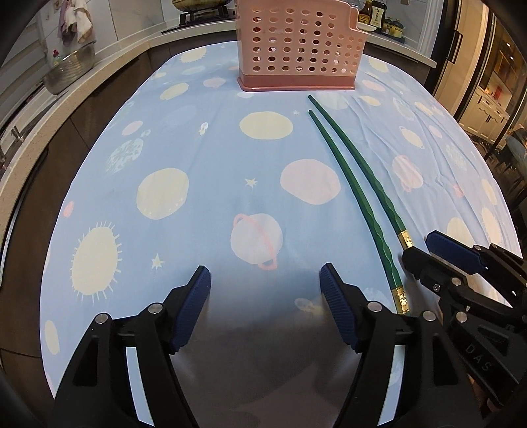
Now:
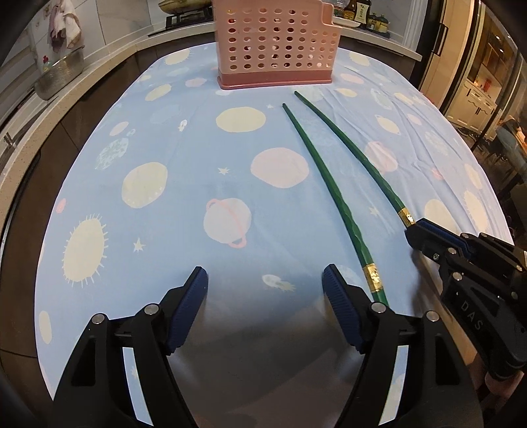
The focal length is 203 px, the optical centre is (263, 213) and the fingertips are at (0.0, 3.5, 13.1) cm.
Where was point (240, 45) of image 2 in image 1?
[265, 45]
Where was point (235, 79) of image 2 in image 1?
[257, 81]
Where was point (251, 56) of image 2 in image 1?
[275, 57]
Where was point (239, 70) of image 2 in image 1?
[262, 72]
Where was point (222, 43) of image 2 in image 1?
[246, 43]
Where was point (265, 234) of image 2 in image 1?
[296, 255]
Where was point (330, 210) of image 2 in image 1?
[362, 229]
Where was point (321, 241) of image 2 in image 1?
[353, 262]
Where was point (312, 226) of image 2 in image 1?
[345, 246]
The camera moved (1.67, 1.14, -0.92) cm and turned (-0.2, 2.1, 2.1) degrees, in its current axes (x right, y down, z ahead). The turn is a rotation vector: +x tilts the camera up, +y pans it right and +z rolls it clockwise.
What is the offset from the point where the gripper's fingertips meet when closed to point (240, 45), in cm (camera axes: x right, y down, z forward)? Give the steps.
Match in image 1: (265, 45)
Lens distortion: too large to triangulate
Depth ≈ 19.2 cm
Right of the camera ≈ -3.0 cm
Down from the camera ≈ -21.5 cm
From the fingertips = (right, down, depth) - fingertips = (-3.0, -21.5, 19.2) - (0.0, 3.5, 13.1) = (-3.0, -25.0, 6.1) cm
Between the fingers? no
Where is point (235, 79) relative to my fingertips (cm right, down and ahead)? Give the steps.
Match in image 1: (257, 81)
Lens distortion: too large to triangulate
Depth ≈ 23.7 cm
Right of the camera ≈ -4.0 cm
Down from the camera ≈ -18.7 cm
From the fingertips = (right, down, depth) - fingertips = (-4.0, -18.7, 23.7) - (0.0, 3.5, 13.1) = (-4.0, -22.2, 10.6) cm
Between the fingers? no
